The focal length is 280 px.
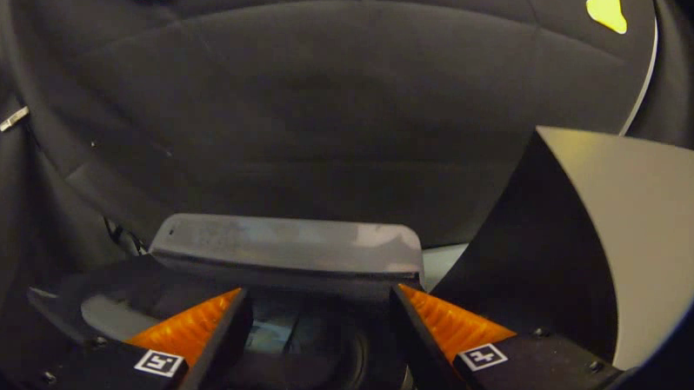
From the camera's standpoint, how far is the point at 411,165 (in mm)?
606

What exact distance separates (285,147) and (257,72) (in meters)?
0.19

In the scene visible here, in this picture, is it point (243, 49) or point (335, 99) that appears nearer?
point (243, 49)

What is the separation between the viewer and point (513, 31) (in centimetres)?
36.1

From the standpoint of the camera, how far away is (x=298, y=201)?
27.47 inches

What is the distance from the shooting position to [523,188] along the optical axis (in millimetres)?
174

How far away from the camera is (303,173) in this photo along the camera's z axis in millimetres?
623

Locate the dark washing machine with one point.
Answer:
[313,382]

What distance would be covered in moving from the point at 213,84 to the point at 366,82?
282 mm

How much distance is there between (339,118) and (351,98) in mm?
52

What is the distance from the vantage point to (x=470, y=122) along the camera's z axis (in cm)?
51.8

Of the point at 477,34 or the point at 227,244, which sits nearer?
the point at 227,244

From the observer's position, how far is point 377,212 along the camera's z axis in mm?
729

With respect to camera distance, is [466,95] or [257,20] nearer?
[257,20]

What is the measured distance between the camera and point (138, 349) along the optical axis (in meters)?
0.06

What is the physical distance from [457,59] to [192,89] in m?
0.49

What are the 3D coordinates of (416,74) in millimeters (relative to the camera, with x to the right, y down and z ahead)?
(125, -238, 446)

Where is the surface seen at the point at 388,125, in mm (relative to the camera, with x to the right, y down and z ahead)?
(81, -152, 529)
